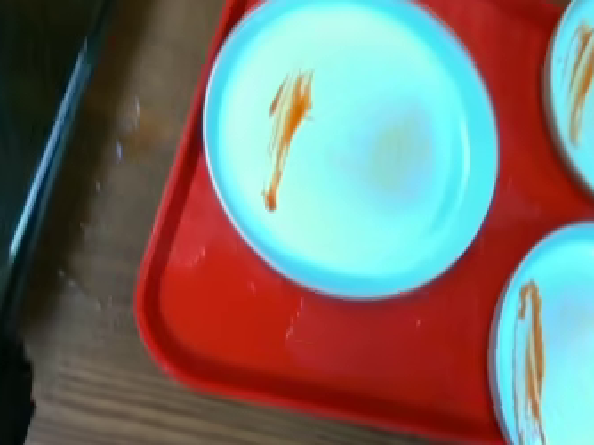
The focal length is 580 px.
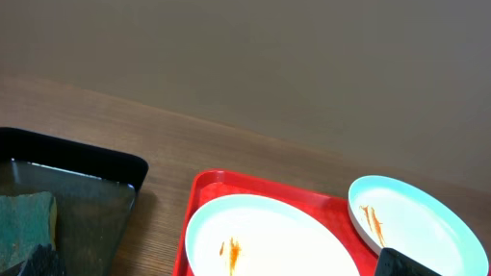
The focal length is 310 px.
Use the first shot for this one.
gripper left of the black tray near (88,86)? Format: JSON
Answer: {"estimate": false}
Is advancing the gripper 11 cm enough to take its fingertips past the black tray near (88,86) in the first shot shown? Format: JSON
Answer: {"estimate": false}
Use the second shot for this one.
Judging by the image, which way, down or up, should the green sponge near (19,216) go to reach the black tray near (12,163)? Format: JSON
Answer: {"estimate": "up"}
